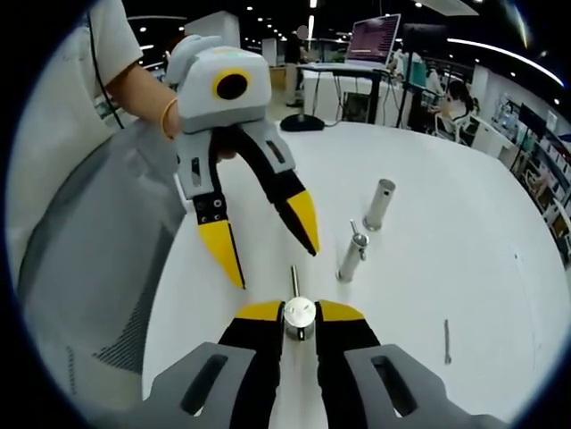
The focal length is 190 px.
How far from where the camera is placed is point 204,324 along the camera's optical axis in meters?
0.143

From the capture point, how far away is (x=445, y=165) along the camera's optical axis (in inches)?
13.45

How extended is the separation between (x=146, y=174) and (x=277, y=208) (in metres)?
0.224

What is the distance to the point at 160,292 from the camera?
0.523ft

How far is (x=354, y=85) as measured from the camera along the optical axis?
1.463 m

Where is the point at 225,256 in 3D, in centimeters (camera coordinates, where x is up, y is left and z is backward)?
(-2.4, 4.4, -11.2)

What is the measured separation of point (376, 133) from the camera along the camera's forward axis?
1.415ft

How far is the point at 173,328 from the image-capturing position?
0.443ft

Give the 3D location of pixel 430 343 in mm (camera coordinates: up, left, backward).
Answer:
(-124, -134, -119)

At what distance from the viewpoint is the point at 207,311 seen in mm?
153

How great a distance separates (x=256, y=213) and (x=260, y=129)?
117mm

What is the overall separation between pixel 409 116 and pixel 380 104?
1.226 ft

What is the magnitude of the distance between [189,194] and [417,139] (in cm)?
57.4

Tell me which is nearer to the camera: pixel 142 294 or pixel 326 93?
pixel 142 294

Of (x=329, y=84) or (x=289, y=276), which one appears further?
(x=329, y=84)

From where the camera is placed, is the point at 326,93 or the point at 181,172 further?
the point at 326,93

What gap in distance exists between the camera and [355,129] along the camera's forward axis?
0.443m

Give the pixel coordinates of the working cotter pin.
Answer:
(293,280)
